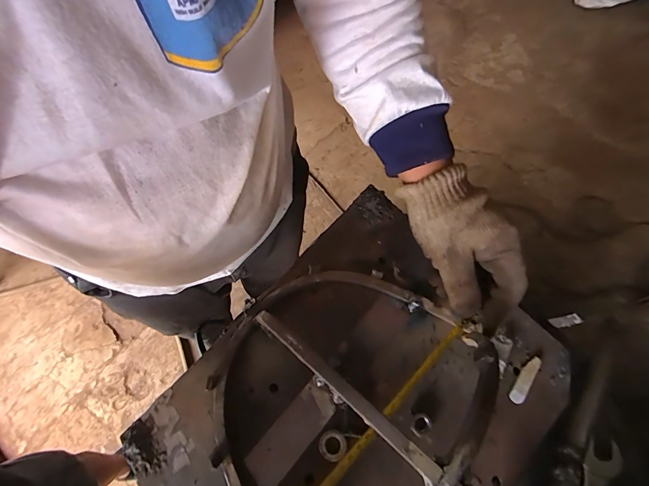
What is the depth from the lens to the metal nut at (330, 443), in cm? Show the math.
Edges: (333, 429), (333, 462)
Real size across the view ≈ 2.9 cm
Apparent size = 462 − 429 = 33 px
Focal length ≈ 340 px
Depth = focal length × real size ÷ apparent size = 340 × 2.9 ÷ 33 = 29.9 cm
